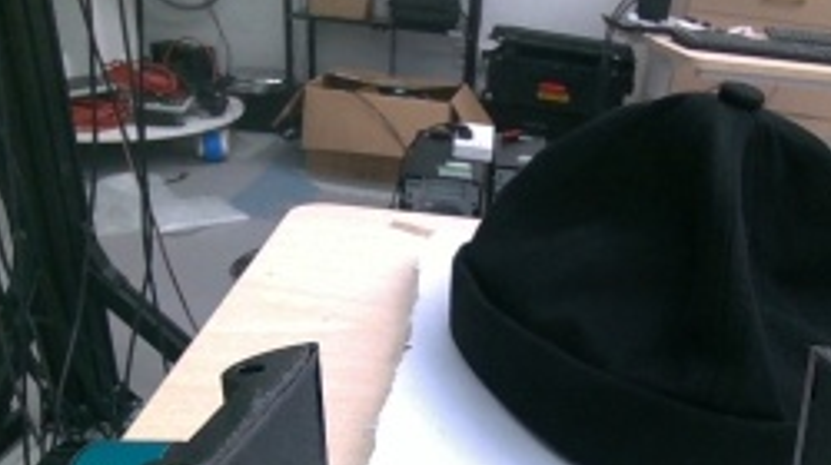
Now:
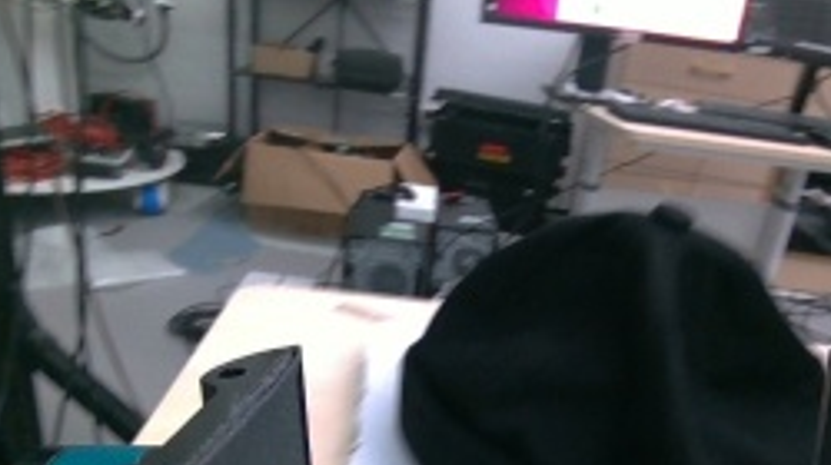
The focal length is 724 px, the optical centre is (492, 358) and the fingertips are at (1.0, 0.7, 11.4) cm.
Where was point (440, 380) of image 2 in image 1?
[491, 277]
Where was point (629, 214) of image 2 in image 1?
[695, 93]
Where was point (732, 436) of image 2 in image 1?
[800, 330]
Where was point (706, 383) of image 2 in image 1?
[772, 276]
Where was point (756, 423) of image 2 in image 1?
[824, 319]
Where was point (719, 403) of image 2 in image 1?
[786, 297]
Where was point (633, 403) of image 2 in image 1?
[694, 290]
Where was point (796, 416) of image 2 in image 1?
out of view
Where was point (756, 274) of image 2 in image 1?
out of view
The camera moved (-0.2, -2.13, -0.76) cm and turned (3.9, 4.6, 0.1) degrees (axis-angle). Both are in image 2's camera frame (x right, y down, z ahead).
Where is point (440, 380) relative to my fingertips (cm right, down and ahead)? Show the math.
Same point in image 1: (491, 277)
Lens distortion: small
Corrected for the turn = (491, 277) rotated by (-3.9, -4.6, -0.1) degrees = (433, 326)
Disparity in y = 326 - 380 = -54 px
Pixels from centre = 326 - 358 = -32 px
Depth = (focal length * move down - pixels from centre * move ahead) / disparity = (724 * (-2.13) - (-32) * (-0.76)) / (-54) = (-1542.12 - 24.32) / (-54) = -1566.44 / (-54) = 29.0 cm
Right of the camera = (x - centre x) * depth / focal length = (440 - 492) * 29.0 / 724 = -2.1 cm
Down from the camera = (y - centre y) * depth / focal length = (380 - 358) * 29.0 / 724 = 0.9 cm
Offset = (right, down, depth) - fingertips = (-2.1, 0.9, 29.0) - (1.0, 0.7, 11.4) = (-3.1, 0.2, 17.6) cm
Would the fingertips close on that exact spot? no
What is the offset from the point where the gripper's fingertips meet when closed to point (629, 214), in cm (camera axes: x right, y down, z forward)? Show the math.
Same point in image 1: (695, 93)
Lens distortion: small
Corrected for the turn = (695, 93) rotated by (-3.9, -4.6, -0.1) degrees = (629, 152)
Disparity in y = 152 - 214 = -62 px
Pixels from centre = 152 - 358 = -206 px
Depth = (focal length * move down - pixels from centre * move ahead) / disparity = (724 * (-2.13) - (-206) * (-0.76)) / (-62) = (-1542.12 - 156.56) / (-62) = -1698.68 / (-62) = 27.4 cm
Right of the camera = (x - centre x) * depth / focal length = (629 - 492) * 27.4 / 724 = 5.2 cm
Down from the camera = (y - centre y) * depth / focal length = (214 - 358) * 27.4 / 724 = -5.4 cm
Offset = (right, down, depth) - fingertips = (5.2, -5.4, 27.4) - (1.0, 0.7, 11.4) = (4.2, -6.1, 16.0) cm
Would the fingertips close on that exact spot? no
